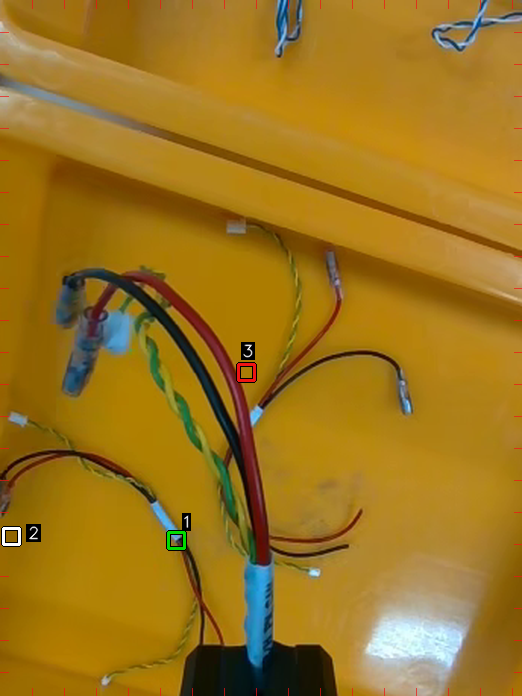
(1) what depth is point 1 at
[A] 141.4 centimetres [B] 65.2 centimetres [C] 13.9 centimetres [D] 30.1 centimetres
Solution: D
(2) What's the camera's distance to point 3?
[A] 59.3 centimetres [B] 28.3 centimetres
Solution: B
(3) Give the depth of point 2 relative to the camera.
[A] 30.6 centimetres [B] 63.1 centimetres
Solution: A
